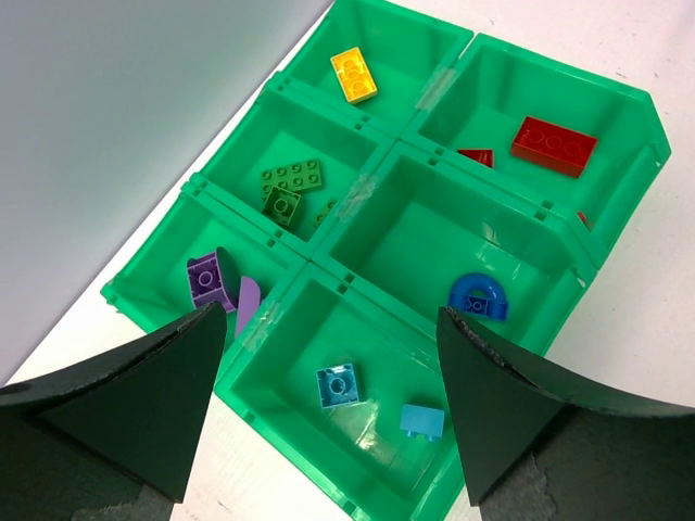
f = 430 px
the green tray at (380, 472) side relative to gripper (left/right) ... right
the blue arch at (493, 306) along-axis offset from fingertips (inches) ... 4.5
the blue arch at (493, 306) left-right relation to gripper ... right
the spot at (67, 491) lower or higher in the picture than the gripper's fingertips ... lower
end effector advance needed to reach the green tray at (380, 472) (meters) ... 0.005
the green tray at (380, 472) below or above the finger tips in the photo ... below
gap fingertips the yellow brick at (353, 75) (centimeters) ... 36.7
